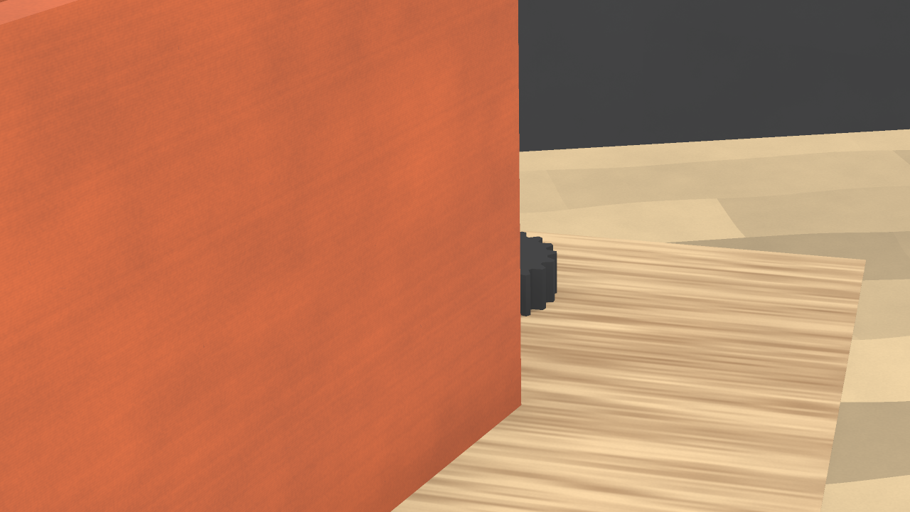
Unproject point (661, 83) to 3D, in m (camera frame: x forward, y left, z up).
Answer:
(1.097, -0.130, 0.109)

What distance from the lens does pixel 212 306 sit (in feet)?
1.321

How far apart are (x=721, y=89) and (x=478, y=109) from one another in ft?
2.083

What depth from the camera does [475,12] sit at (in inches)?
18.95

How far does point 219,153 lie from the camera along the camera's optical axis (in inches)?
15.54

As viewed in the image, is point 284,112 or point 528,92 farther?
point 528,92

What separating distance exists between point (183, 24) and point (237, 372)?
0.088 meters

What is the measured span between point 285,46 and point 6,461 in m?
0.118

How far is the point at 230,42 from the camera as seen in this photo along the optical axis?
39.1 cm

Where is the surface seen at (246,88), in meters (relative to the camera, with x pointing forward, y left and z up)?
(0.399, 0.048, 0.038)

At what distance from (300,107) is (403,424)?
11.1 cm

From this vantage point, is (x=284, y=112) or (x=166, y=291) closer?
(x=166, y=291)

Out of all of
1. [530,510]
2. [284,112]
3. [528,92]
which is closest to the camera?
[284,112]

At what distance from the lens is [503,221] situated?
51.8 centimetres

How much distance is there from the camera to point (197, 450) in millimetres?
408

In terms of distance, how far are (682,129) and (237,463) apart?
0.727 meters

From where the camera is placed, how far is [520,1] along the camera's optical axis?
3.498 ft

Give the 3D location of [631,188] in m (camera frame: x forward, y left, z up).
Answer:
(0.732, -0.074, 0.028)

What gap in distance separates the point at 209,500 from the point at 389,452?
8.0 cm

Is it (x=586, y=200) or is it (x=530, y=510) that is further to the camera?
(x=586, y=200)

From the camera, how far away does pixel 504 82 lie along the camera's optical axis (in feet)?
1.649

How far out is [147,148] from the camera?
0.373 m

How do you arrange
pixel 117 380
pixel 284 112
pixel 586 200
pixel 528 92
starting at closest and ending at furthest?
pixel 117 380
pixel 284 112
pixel 586 200
pixel 528 92
